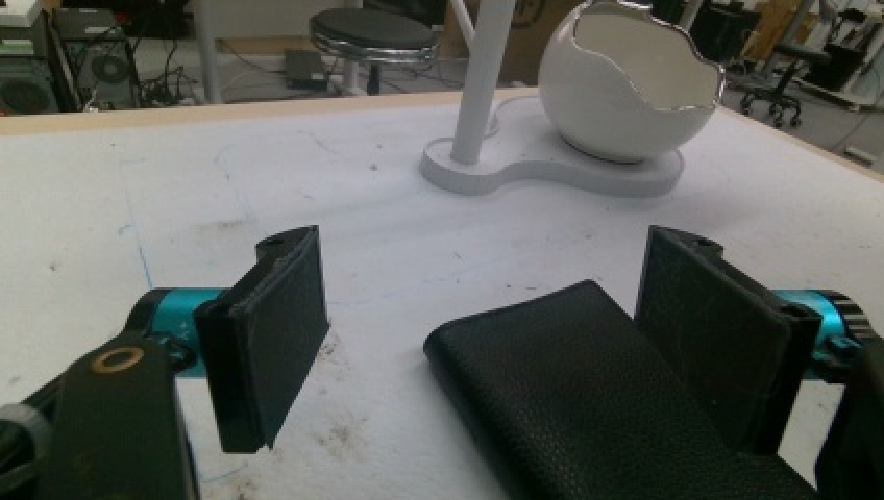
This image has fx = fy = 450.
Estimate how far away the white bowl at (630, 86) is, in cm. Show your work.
Actual size ~ 12.4 cm
Opposite edges: (553, 38), (695, 133)
Apparent size = sqrt((695 - 553)**2 + (133 - 38)**2) = 171 px
Depth = focal length * actual size / apparent size = 450 * 12.4 / 171 = 32.6 cm
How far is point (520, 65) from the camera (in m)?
2.401
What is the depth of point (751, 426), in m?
0.072
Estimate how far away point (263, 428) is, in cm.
7.3
